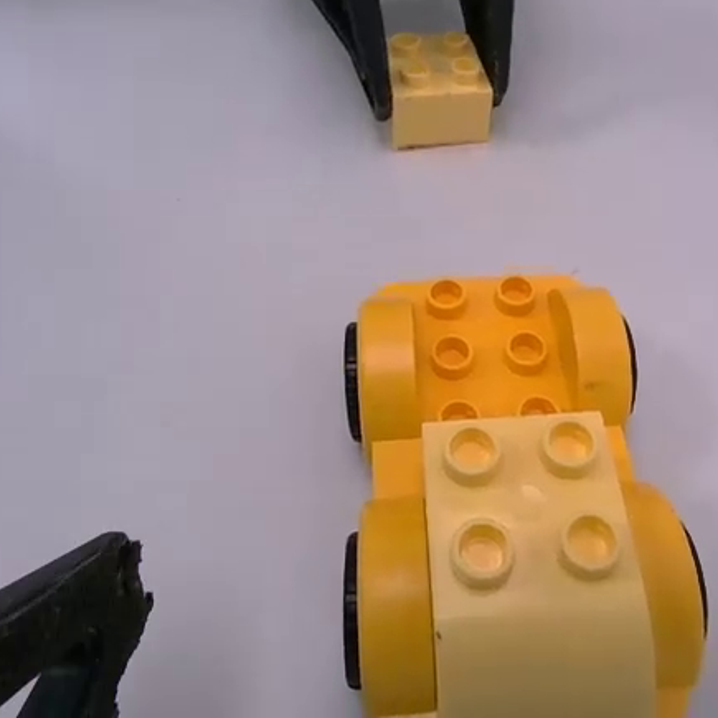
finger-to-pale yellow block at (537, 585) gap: 0.012 metres
